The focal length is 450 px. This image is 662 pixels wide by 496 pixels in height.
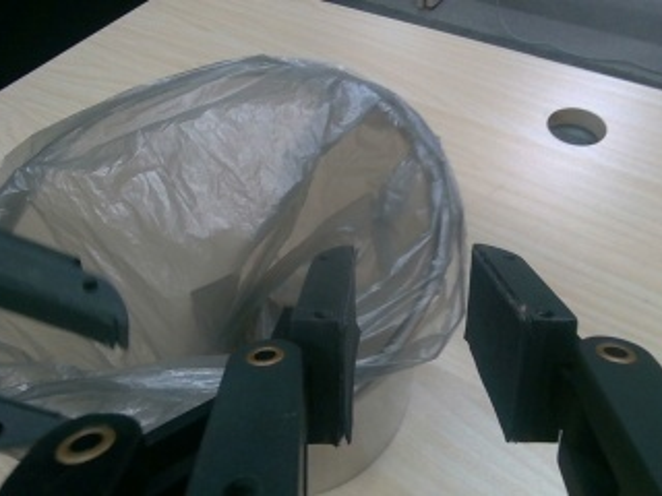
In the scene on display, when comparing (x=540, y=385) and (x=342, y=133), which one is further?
(x=342, y=133)

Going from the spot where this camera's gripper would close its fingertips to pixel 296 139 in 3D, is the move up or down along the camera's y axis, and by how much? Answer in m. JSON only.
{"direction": "up", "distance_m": 0.051}

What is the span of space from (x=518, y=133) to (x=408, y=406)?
0.844 feet

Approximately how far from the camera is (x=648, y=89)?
39.2cm

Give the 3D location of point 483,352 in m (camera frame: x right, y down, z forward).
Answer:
(0.030, 0.020, 0.085)

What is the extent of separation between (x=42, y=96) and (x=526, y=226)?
509mm

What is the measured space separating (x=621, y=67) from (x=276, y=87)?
164.7 cm

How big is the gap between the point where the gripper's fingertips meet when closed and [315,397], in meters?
0.048

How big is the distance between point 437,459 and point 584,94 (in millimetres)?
353

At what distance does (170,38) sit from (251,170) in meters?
0.445

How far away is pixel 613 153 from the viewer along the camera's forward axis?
35.5cm

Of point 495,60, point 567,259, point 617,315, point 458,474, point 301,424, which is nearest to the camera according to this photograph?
point 301,424

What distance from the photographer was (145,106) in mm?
184

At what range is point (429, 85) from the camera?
0.435 m

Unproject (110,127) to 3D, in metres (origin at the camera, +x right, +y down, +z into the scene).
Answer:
(-0.084, -0.047, 0.180)

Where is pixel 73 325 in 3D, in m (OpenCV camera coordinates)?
(-0.066, 0.020, 0.122)

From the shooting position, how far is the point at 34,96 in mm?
509

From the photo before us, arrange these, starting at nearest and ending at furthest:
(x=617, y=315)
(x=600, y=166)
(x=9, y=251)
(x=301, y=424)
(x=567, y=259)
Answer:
(x=301, y=424), (x=9, y=251), (x=617, y=315), (x=567, y=259), (x=600, y=166)

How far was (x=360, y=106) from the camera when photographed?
6.86 inches

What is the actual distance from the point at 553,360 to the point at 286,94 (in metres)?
0.151

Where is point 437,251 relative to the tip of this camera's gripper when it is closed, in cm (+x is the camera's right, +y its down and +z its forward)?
(1.4, -0.6, 2.5)

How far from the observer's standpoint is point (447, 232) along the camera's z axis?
5.31 inches

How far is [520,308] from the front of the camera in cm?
7.1

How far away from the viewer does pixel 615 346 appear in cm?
6.6

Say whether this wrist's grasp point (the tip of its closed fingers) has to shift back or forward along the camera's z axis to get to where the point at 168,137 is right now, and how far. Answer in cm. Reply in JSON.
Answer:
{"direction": "forward", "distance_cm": 7.3}

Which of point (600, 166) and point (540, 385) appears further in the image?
point (600, 166)
